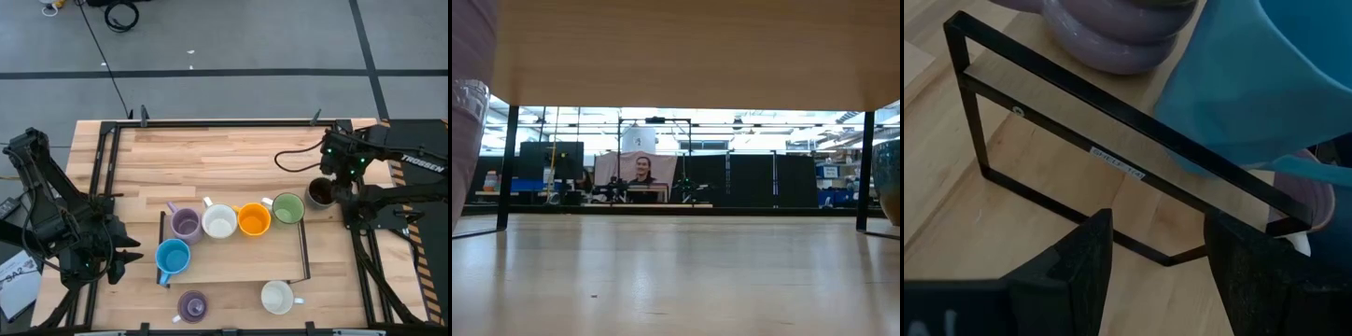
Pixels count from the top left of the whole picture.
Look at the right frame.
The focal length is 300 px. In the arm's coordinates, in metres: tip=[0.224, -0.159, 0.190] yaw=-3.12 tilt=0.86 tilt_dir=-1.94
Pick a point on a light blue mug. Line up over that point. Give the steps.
Light blue mug: at (1282, 75)
Going straight down, the gripper lands at: (1059, 276)
Gap right in the image ~ 0.026 m
Gap up in the image ~ 0.044 m
Image right, in the arm's axes = (cos(yaw), sin(yaw)) = (cos(-3.12), sin(-3.12)) = (-1.000, -0.022)
Image up, in the arm's axes = (-sin(yaw), cos(yaw)) = (0.022, -1.000)
Move = gap right * image right + gap up * image up = 0.026 * (-1.000, -0.022) + 0.044 * (0.022, -1.000) = (-0.025, -0.045) m
Target = tip + move = (0.224, -0.159) + (-0.025, -0.045) = (0.199, -0.204) m
Distance to move = sqrt((-0.025)**2 + (-0.045)**2) = 0.051 m
Already lined up (within 0.02 m)? 0.051 >= 0.02, so no
